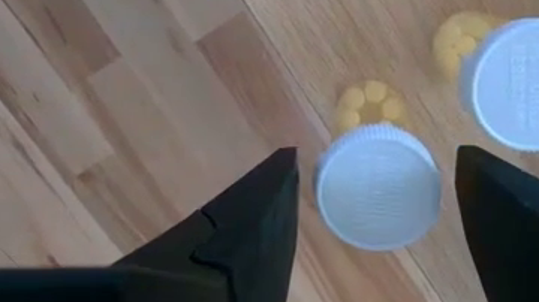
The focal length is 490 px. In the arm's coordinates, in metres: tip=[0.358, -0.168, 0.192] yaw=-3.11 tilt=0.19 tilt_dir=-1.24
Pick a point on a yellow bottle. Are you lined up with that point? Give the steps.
Yellow bottle: at (376, 187)
Spot straight below the gripper: (386, 165)
Offset right in the image: about -0.002 m
Offset up in the image: about -0.001 m
Image right, in the arm's axes = (cos(yaw), sin(yaw)) = (cos(-3.11), sin(-3.11)) = (-1.000, -0.032)
Image up, in the arm's axes = (-sin(yaw), cos(yaw)) = (0.032, -1.000)
Move = offset right * image right + offset up * image up = -0.002 * (-1.000, -0.032) + (-0.001) * (0.032, -1.000) = (0.002, 0.001) m
Goal = tip + move = (0.358, -0.168) + (0.002, 0.001) = (0.360, -0.167) m
Length of the move = sqrt(0.002^2 + 0.001^2) = 0.002 m
Lined up (within 0.02 m)? 0.002 < 0.02, so yes
